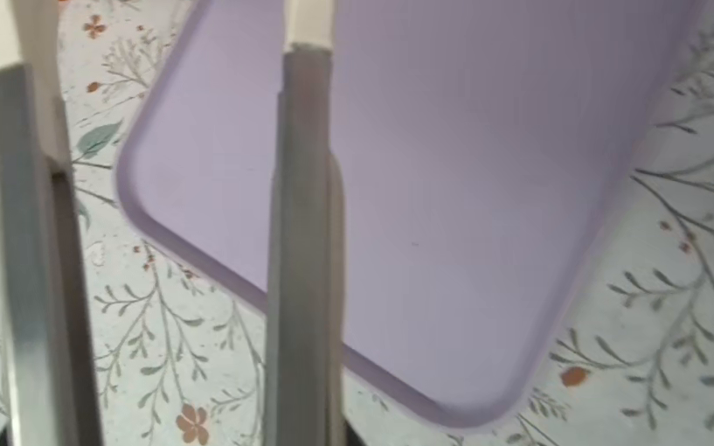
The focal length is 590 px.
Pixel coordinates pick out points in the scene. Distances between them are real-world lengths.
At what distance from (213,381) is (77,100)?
16.8cm

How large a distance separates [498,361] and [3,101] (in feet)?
0.927

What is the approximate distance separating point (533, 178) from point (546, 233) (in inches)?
0.96

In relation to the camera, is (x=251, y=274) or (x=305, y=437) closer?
(x=305, y=437)

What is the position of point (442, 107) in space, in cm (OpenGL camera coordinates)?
(4.1, 5.7, -32.1)

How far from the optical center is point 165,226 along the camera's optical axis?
1.027 ft

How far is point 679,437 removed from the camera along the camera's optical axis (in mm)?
321

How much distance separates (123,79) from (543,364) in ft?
0.822

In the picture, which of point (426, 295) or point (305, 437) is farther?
point (426, 295)

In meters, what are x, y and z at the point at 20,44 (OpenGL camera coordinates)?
(-0.043, 0.021, -0.066)

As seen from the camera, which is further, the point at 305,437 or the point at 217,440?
the point at 217,440

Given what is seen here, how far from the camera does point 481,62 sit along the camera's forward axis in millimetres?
323

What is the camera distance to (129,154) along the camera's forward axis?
312mm

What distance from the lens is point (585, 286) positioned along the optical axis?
0.322 metres

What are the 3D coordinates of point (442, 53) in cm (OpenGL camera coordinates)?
(4.2, 8.3, -32.2)

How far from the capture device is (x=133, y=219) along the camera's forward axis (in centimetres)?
30.9

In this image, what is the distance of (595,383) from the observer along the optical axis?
32.1 centimetres

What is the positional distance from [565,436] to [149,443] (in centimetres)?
19.6

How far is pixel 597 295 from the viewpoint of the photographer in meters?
0.322

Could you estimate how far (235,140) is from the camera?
12.41 inches

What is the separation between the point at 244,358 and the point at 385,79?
15.5 centimetres
